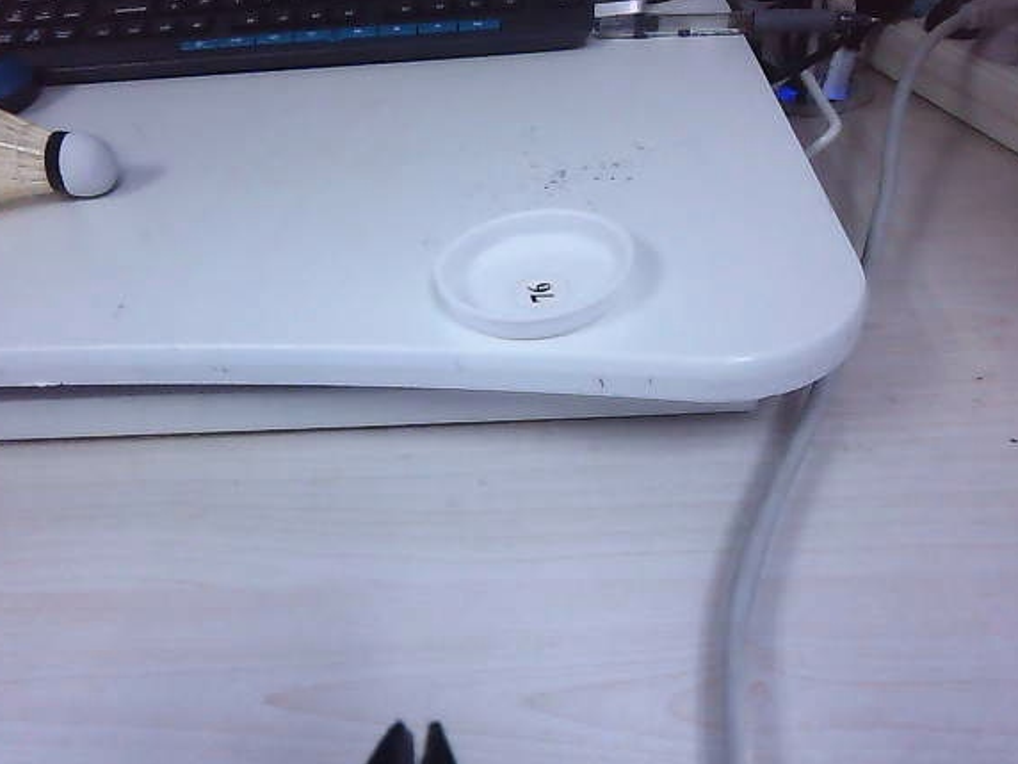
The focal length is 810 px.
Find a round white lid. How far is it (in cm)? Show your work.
Pixel: (534, 271)
Opposite edges: (433, 275), (630, 275)
Apparent size = 630 - 433 = 197 px
Actual size ~ 6.7 cm
Depth = focal length * actual size / apparent size = 810 * 6.7 / 197 = 27.5 cm
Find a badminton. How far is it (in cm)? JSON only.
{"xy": [9, 164], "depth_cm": 33.8}
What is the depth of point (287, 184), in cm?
35.1
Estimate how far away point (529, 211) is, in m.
0.32
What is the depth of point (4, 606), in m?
0.27
